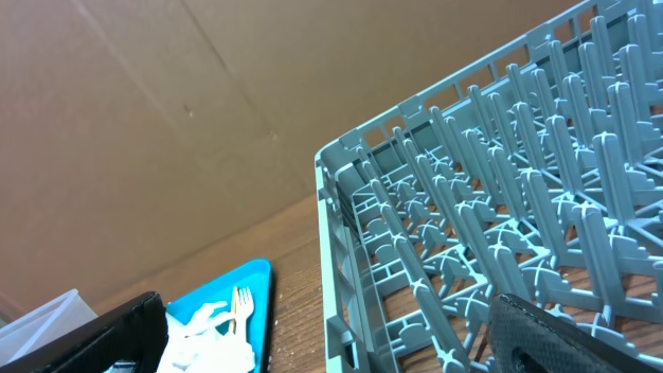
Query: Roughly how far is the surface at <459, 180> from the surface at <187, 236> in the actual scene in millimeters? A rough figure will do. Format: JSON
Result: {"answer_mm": 543}
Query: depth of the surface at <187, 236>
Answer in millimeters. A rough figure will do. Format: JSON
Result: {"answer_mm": 696}
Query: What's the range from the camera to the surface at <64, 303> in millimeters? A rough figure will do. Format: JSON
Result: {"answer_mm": 549}
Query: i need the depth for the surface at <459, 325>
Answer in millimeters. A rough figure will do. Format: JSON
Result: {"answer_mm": 274}
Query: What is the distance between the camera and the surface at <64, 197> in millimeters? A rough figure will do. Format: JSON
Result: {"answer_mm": 657}
